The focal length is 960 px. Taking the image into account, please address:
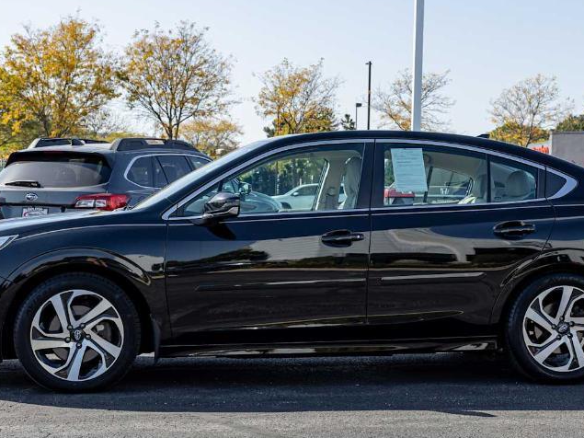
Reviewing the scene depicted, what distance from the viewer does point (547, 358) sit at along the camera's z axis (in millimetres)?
6228

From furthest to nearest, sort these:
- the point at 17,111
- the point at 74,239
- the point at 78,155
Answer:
1. the point at 17,111
2. the point at 78,155
3. the point at 74,239

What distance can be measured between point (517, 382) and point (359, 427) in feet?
5.40

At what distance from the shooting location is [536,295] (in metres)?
6.16

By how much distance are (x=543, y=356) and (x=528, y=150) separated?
4.47 feet

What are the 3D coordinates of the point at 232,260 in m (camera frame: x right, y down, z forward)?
(-0.37, 0.26, 5.92)

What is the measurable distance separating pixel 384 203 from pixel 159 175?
5.62 meters

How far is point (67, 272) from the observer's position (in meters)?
5.96

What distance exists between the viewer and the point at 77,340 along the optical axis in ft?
19.5

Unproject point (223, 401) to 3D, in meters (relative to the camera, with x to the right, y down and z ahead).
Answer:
(-0.42, 1.11, 5.84)

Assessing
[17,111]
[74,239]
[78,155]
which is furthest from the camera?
[17,111]

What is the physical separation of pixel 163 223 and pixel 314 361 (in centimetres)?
189

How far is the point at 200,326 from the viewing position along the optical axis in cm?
592

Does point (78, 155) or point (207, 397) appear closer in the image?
point (207, 397)

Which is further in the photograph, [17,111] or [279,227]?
[17,111]

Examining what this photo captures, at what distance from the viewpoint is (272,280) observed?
5946 mm

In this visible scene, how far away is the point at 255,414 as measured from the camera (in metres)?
5.52

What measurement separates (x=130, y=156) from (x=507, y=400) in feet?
20.6

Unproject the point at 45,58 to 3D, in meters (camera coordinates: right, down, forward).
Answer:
(-13.40, -8.72, 52.95)

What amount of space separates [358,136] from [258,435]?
2234 mm

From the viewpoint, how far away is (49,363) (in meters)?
5.94

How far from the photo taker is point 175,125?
5295 cm
